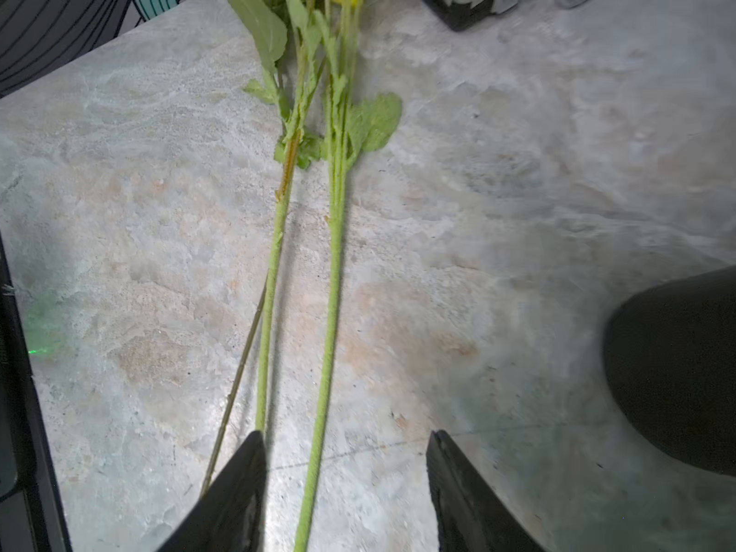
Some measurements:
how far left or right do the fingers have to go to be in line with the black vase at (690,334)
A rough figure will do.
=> 0.17 m to the right.
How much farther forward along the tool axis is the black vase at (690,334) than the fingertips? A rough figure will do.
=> Approximately 0.06 m.
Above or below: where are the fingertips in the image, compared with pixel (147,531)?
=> Above.
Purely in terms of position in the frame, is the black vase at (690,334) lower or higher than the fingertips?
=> Higher.
